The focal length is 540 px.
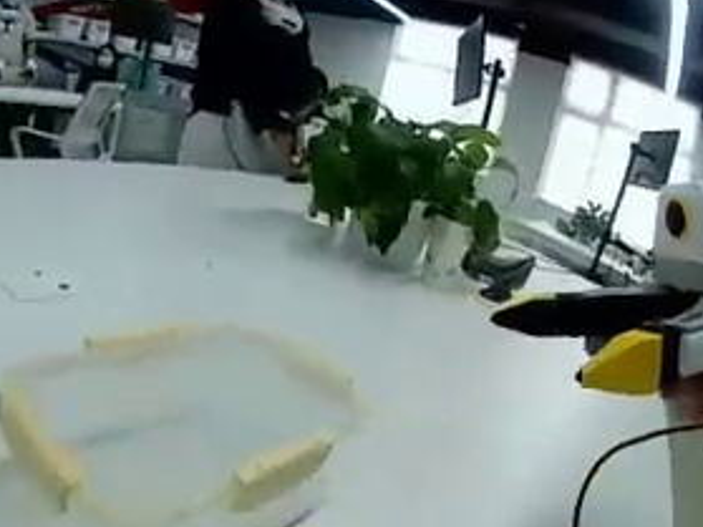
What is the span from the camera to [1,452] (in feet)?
0.742

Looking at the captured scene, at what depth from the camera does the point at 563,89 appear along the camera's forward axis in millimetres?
5523

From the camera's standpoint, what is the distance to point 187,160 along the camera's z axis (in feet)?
5.281

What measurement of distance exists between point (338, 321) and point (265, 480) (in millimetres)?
389

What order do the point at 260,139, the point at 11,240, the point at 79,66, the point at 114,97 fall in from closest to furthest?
1. the point at 11,240
2. the point at 260,139
3. the point at 114,97
4. the point at 79,66

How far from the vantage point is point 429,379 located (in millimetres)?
524

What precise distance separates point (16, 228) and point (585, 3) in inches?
225.29

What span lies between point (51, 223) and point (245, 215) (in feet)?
1.267

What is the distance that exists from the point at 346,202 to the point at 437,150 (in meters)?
0.176

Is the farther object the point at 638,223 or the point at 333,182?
the point at 638,223

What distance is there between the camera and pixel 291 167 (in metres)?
1.619

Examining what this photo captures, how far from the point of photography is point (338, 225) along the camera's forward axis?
1097mm

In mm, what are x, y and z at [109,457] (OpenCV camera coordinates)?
(-131, 109, 261)

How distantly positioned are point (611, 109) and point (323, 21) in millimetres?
3772

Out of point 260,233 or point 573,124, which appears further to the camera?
point 573,124

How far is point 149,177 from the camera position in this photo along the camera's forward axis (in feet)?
3.384

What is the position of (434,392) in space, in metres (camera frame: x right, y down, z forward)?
(0.084, 0.119, 0.502)

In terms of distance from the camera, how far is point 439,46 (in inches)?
239.13

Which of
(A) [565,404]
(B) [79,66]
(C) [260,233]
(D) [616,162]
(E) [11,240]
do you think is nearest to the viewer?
(E) [11,240]

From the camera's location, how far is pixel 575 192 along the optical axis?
17.846 feet

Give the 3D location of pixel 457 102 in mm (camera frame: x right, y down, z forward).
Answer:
(565, -793, 2577)

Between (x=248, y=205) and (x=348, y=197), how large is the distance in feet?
0.827

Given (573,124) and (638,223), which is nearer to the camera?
(638,223)
